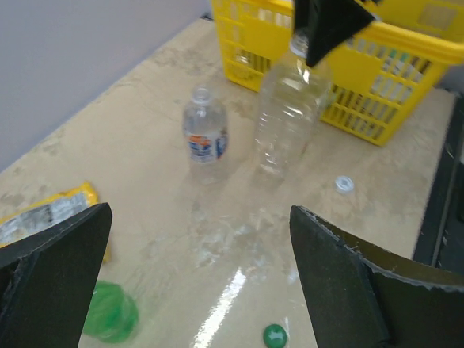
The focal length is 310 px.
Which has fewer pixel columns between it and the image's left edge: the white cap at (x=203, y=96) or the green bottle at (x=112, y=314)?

the green bottle

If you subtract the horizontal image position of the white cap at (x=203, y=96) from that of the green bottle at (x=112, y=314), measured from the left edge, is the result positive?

no

